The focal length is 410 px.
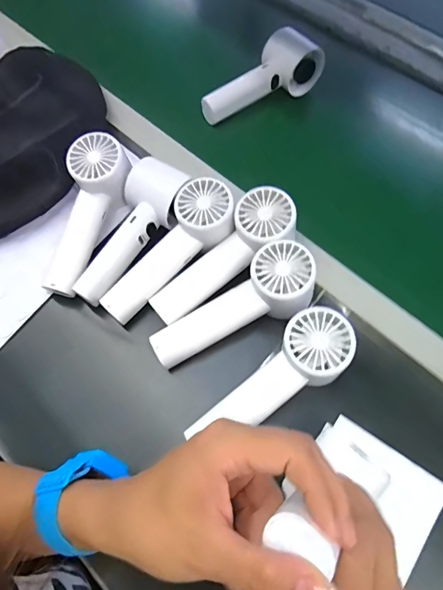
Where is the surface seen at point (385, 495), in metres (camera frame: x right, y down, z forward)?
(0.131, 0.161, 0.329)

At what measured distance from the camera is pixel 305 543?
0.179 m

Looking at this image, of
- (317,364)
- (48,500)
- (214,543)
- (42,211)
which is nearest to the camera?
(214,543)

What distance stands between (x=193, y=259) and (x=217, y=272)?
2.7 centimetres

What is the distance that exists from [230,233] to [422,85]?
0.351 metres

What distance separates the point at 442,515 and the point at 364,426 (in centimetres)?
8.2

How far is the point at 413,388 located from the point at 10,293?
0.378 meters

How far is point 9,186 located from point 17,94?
12.1cm

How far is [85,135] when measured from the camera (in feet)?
1.298

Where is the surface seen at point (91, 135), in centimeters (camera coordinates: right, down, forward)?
(-12.5, -15.4, 39.6)

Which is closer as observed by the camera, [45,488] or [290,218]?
[45,488]

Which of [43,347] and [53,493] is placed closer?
[53,493]

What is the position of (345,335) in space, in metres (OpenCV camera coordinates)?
(0.095, 0.031, 0.317)

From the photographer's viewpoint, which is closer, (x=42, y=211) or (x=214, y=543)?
(x=214, y=543)

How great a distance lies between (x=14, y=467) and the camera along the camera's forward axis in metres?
0.292

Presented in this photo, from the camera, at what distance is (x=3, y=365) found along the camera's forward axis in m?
0.379

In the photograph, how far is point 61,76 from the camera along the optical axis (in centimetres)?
45.8

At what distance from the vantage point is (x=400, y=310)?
36.8 centimetres

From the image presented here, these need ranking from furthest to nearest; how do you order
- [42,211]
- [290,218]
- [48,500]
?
1. [42,211]
2. [290,218]
3. [48,500]

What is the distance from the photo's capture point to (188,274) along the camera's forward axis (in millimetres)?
384

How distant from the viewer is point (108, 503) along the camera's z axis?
8.34 inches

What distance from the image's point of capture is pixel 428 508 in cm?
31.9
